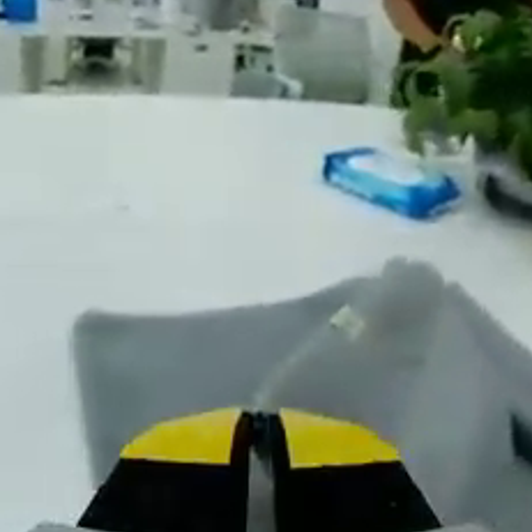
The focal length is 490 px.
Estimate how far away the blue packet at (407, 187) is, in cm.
66.6
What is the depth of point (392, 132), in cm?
101.2
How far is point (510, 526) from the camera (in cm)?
18.9
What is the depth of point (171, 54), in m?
2.65
